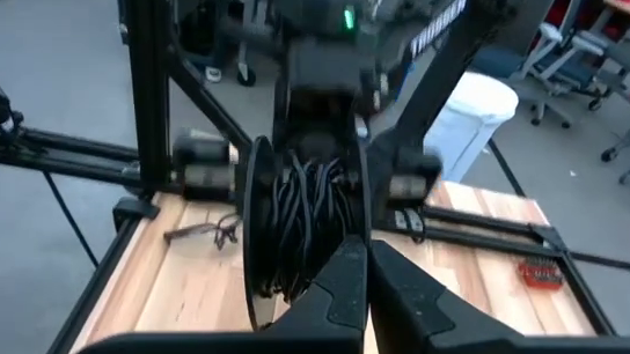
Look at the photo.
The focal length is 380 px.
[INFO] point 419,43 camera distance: 1.2ft
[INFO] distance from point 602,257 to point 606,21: 8.2ft
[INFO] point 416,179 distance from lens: 0.9ft
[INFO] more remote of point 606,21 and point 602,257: point 606,21
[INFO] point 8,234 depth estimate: 4.3ft
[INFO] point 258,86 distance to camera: 8.3ft
